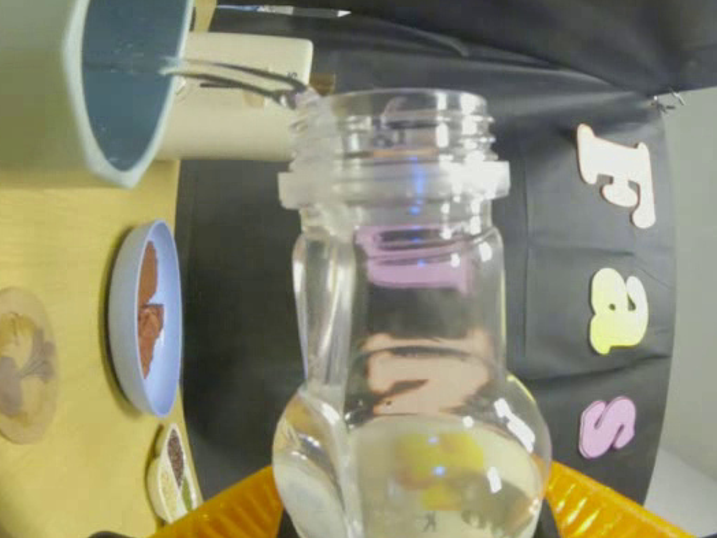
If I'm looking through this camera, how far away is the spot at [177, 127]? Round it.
Estimated at 36 centimeters.
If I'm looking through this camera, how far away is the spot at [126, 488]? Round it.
Estimated at 29 centimeters.
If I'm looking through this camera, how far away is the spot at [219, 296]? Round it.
Estimated at 81 centimeters.
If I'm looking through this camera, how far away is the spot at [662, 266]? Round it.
Estimated at 126 centimeters.
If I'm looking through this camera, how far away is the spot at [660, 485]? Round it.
Estimated at 130 centimeters.
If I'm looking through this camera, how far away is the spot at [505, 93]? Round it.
Estimated at 107 centimeters.
